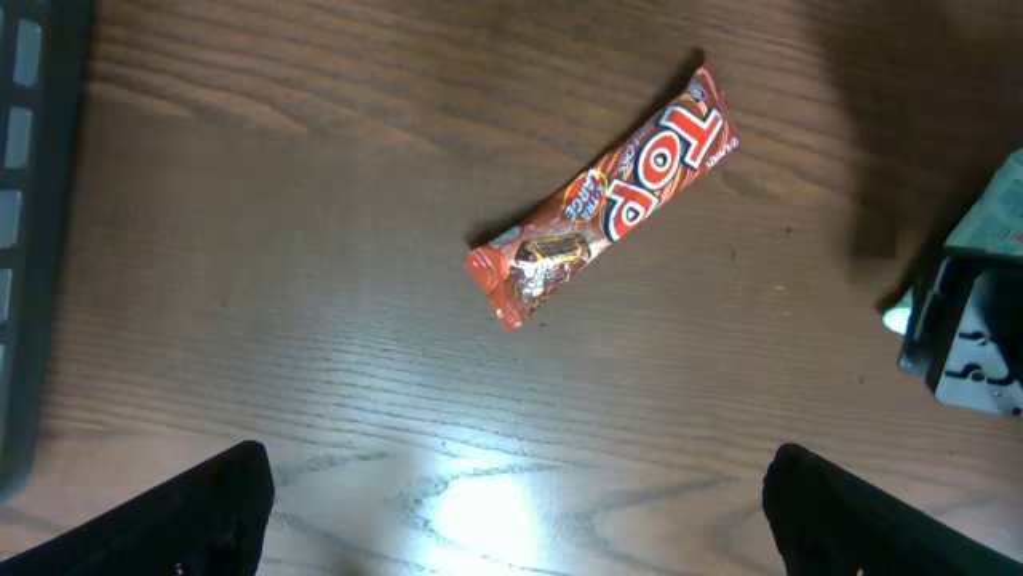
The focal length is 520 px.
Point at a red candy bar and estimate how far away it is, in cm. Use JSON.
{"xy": [534, 256], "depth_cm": 28.2}
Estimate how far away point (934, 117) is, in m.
0.32
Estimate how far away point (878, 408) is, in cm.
34.4
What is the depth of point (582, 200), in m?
0.29
